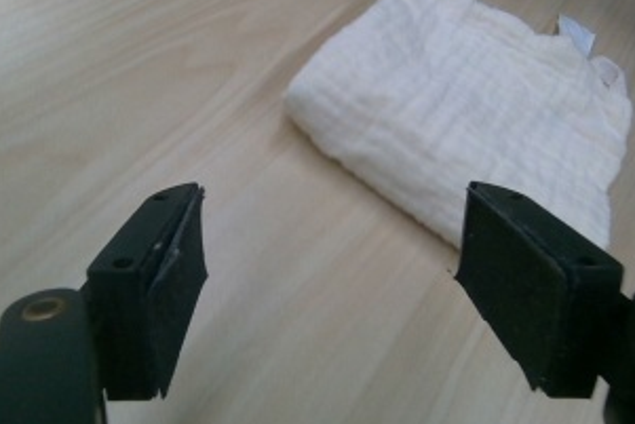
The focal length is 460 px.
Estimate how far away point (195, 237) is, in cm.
9.6
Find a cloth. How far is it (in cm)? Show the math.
Pixel: (463, 123)
Edge pixels: (346, 27), (611, 207)
Size in pixels = sqrt((611 - 346)^2 + (207 - 27)^2) = 320 px
Actual size ≈ 15.0 cm
Distance = focal length * actual size / size in pixels = 460 * 15.0 / 320 = 21.6 cm
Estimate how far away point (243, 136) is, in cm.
20.1
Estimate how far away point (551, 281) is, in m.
0.071
